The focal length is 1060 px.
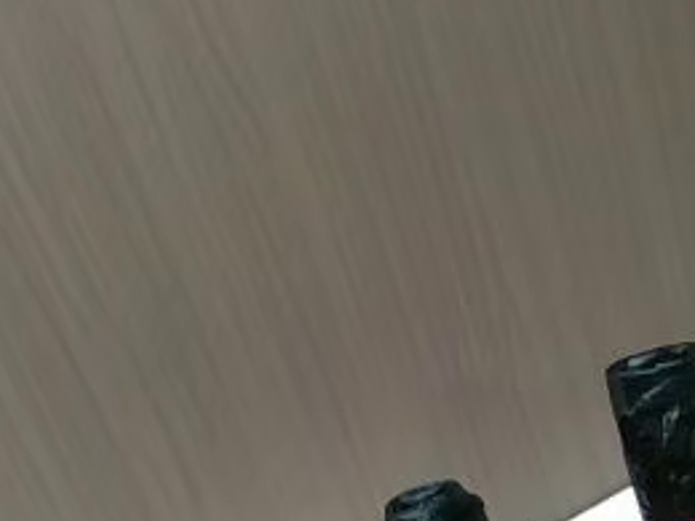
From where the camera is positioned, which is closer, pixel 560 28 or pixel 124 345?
pixel 124 345

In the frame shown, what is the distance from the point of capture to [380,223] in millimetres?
585

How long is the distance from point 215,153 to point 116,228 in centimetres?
6.2

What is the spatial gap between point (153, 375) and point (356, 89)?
0.184m

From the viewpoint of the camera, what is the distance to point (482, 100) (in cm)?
59.7

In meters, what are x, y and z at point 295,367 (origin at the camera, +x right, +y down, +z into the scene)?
(-0.027, 0.059, 0.579)

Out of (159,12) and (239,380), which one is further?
(239,380)

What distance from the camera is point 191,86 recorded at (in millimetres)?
542

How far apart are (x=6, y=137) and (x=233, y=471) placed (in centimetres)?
20.5

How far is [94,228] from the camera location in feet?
1.754

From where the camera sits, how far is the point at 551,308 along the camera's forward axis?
0.630m

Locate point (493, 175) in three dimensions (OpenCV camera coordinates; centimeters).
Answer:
(8.5, -4.9, 60.5)

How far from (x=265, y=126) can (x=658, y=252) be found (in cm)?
26.4

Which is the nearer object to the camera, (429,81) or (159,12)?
(159,12)

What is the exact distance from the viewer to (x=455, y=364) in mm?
612

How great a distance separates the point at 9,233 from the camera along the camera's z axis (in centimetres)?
52.2

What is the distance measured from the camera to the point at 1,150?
0.516 metres

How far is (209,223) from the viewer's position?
0.553 metres

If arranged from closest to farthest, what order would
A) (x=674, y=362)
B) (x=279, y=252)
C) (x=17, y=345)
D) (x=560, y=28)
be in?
1. (x=674, y=362)
2. (x=17, y=345)
3. (x=279, y=252)
4. (x=560, y=28)

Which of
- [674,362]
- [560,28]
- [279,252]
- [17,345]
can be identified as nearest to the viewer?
[674,362]

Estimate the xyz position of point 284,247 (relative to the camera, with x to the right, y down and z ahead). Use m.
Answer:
(-0.032, -0.006, 0.568)

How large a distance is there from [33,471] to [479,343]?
0.253 meters

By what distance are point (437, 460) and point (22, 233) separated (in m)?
0.262
